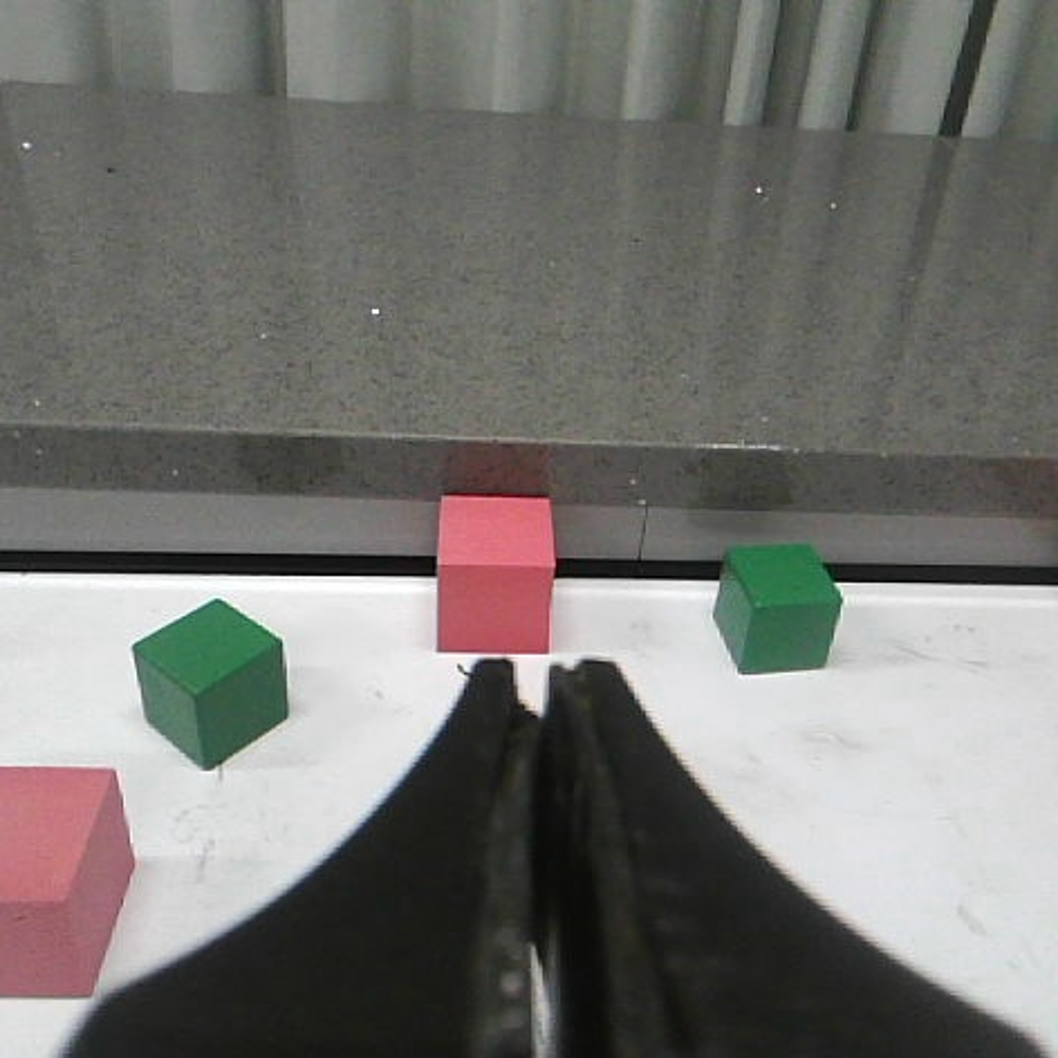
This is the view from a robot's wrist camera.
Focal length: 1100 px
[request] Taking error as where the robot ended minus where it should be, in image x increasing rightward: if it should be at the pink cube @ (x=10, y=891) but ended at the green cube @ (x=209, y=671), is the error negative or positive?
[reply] positive
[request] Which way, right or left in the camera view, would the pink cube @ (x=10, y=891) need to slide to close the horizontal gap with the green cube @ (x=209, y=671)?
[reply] right
